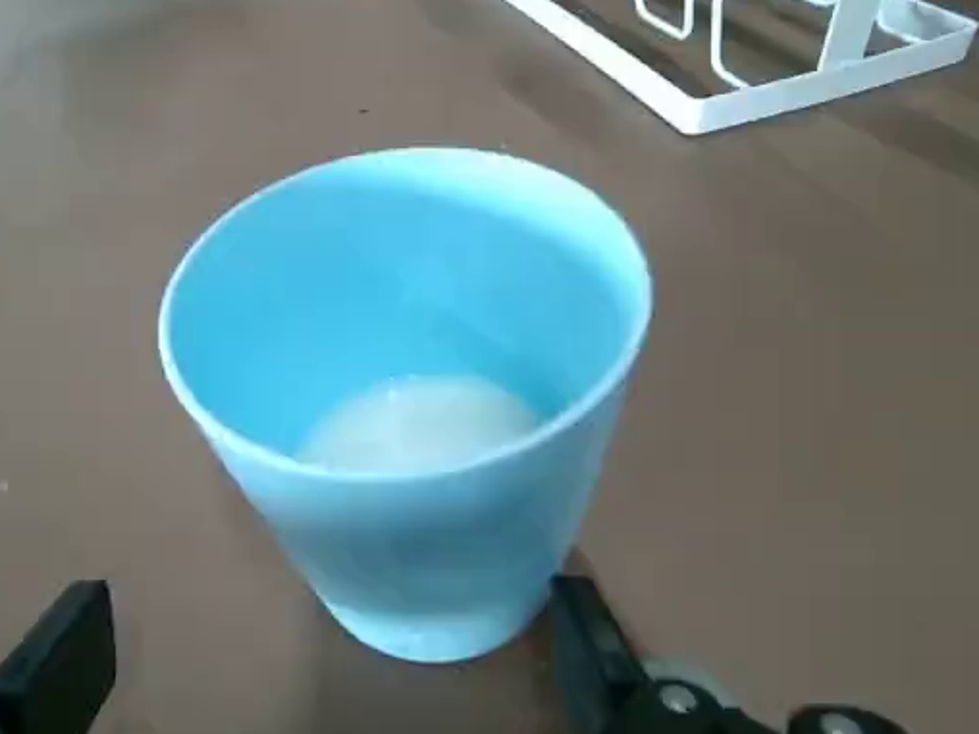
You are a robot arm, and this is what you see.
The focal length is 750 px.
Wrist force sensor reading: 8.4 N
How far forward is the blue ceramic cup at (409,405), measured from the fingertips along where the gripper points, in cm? 2.3 centimetres
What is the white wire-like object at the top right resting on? A brown surface
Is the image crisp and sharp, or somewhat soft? Somewhat soft
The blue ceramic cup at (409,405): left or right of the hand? Right
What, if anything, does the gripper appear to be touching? Its right finger appears to be touching the lower side of the light blue cup.
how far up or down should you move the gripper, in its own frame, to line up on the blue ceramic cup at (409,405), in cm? Up by 3.3 centimetres
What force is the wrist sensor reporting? The wrist sensor is reporting a force of 8.4 N.
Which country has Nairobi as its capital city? Kenya
